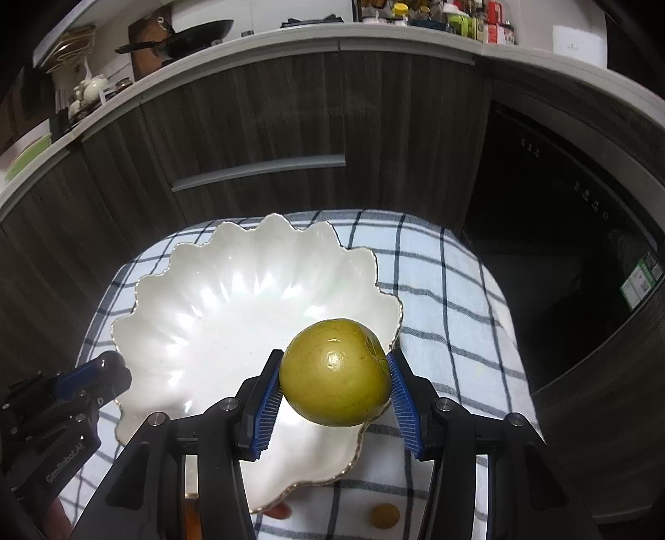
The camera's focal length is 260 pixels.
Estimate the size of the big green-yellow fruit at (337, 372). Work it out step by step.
True size ≈ 4.2 cm
Opposite edges: (279, 382), (388, 364)
Size in the image = √((388 − 279)² + (382 − 364)²) = 110 px
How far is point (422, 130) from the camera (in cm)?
58.1
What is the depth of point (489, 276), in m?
0.289
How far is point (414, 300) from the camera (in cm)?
26.7
